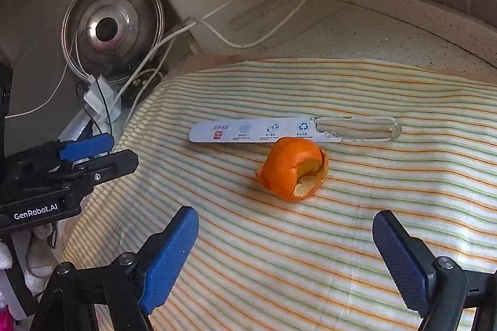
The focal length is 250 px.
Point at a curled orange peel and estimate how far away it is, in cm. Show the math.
Location: (293, 169)
Edges: (277, 196), (312, 141)
Size in pixels = sqrt((312 - 277)^2 + (196 - 141)^2) = 65 px
Physical size: about 4.9 cm
Distance from the camera = focal length * physical size / size in pixels = 250 * 4.9 / 65 = 18.8 cm
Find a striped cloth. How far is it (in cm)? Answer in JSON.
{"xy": [401, 183], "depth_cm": 16.7}
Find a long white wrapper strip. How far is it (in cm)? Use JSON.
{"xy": [257, 131], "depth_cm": 24.0}
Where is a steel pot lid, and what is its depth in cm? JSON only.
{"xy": [113, 31], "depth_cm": 46.0}
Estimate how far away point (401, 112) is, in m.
0.209
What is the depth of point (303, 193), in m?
0.184
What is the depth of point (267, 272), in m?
0.166
